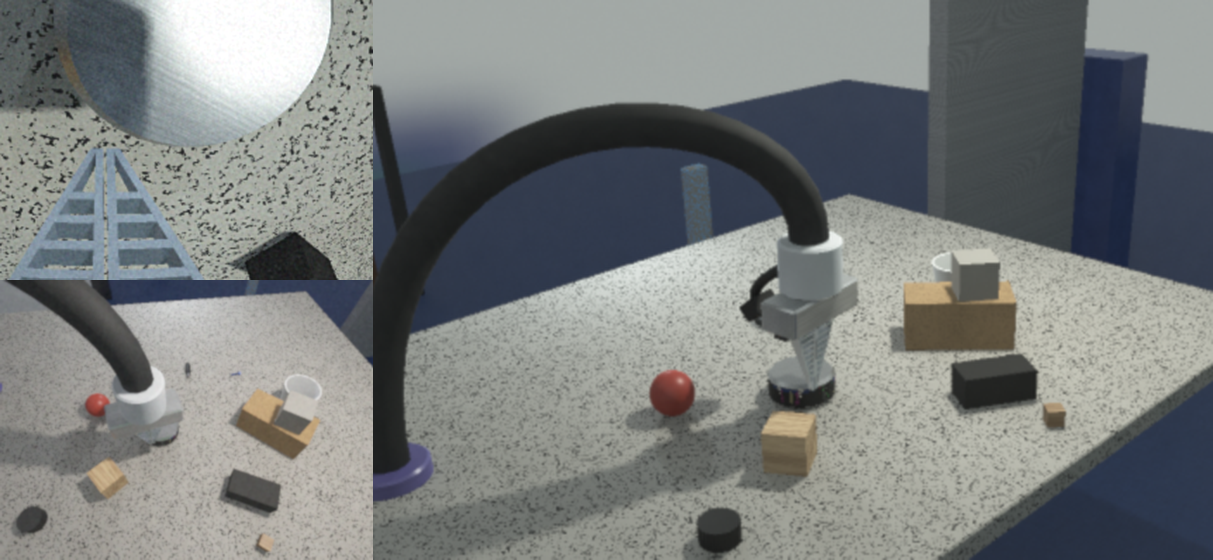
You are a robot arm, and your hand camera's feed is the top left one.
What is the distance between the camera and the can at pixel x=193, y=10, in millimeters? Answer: 78 millimeters.
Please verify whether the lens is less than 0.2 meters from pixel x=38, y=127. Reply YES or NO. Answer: YES.
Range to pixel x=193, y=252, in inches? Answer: 8.7 inches.
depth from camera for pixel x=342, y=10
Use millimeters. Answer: 124 millimeters.
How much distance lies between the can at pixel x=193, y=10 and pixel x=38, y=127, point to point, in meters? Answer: 0.089 meters.
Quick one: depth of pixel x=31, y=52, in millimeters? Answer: 108 millimeters.
